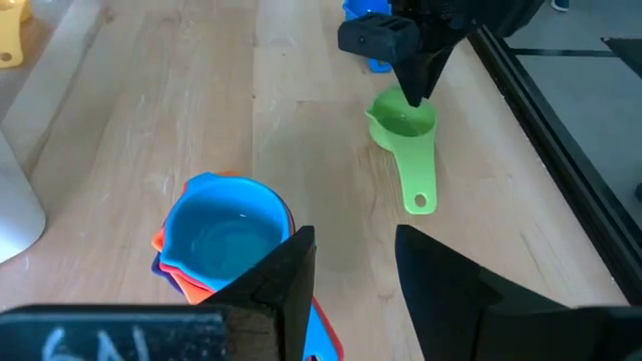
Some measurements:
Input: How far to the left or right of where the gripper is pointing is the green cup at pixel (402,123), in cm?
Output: Right by 7 centimeters.
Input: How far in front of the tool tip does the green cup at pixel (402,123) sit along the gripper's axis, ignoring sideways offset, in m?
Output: Approximately 0.24 meters.
